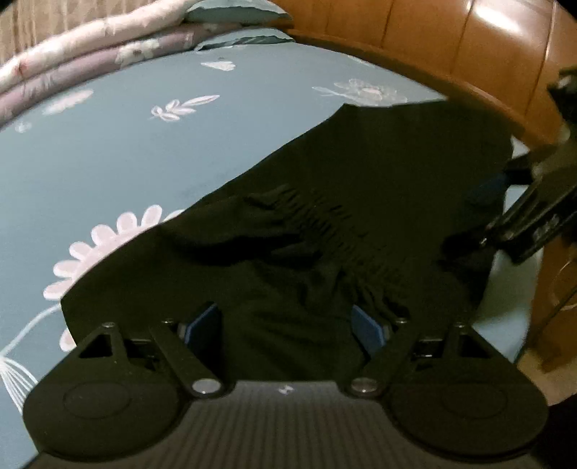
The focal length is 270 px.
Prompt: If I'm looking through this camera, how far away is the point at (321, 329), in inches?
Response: around 6 in

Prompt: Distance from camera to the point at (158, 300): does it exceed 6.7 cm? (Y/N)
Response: Y

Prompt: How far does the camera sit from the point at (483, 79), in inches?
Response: around 20 in

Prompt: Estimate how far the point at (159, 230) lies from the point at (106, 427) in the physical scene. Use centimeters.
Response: around 13 cm

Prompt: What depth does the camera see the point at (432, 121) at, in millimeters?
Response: around 364 mm

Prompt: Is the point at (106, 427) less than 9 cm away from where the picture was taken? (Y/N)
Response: Y

